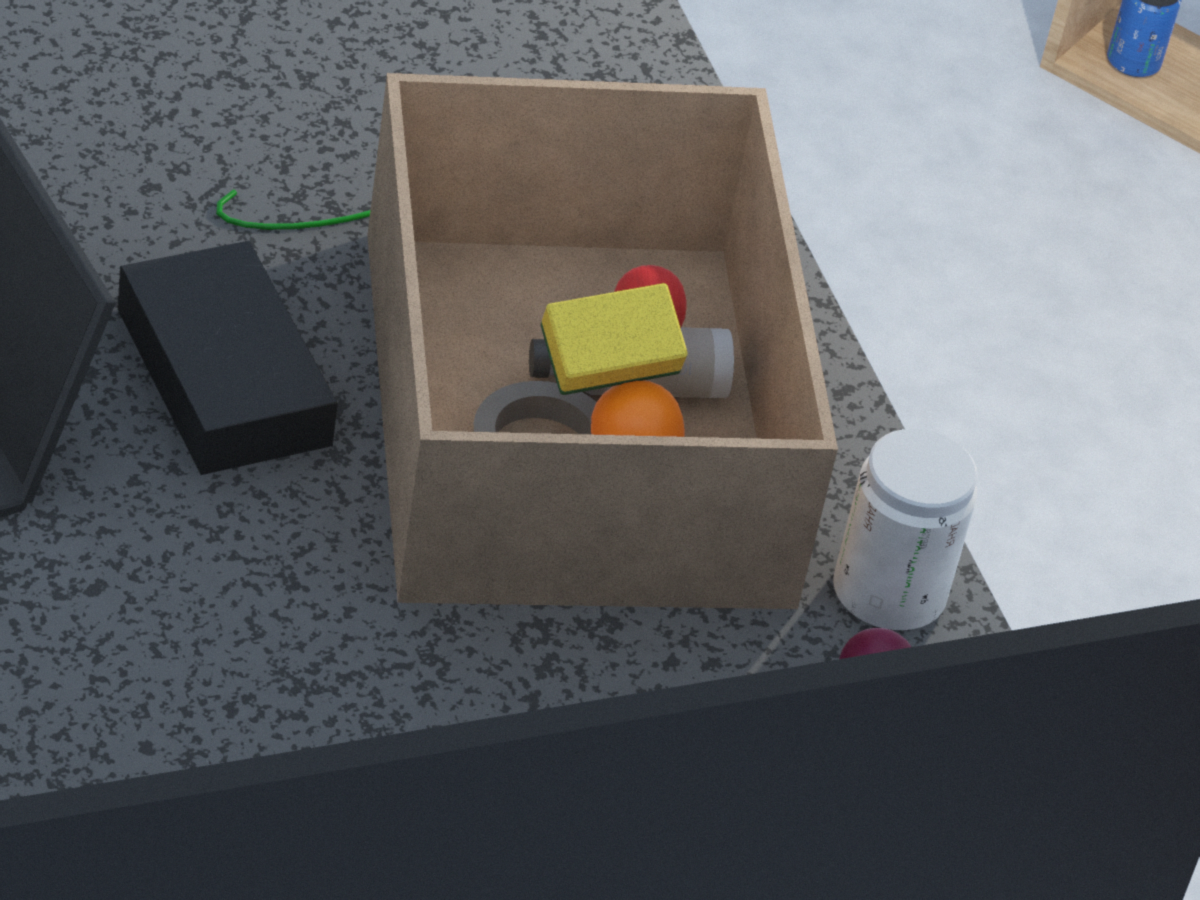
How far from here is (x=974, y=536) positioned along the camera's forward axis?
4.05 m

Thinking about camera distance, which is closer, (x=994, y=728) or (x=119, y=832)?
(x=119, y=832)

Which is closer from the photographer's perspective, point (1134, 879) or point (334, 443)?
point (1134, 879)

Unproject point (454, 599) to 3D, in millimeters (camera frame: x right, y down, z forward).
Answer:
(-107, 110, 2780)

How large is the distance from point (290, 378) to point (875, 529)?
1.508 ft

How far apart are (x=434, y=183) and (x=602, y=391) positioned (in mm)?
227

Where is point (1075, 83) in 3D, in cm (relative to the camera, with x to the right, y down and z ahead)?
(58.0, -44.7, 461.6)

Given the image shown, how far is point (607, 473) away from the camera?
8.862 feet

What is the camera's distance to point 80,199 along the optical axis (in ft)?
9.97

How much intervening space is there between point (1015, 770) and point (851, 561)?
361 millimetres

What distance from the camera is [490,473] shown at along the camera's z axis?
268.9 centimetres

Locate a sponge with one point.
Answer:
(613, 339)

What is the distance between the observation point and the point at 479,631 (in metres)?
2.77

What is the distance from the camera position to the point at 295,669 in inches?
107.00

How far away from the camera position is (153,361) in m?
2.89

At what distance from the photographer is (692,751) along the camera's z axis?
7.679 feet

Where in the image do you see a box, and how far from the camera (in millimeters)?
(226, 357), 2865 millimeters

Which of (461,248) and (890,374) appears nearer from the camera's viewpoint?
(461,248)

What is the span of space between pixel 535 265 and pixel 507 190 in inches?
2.71
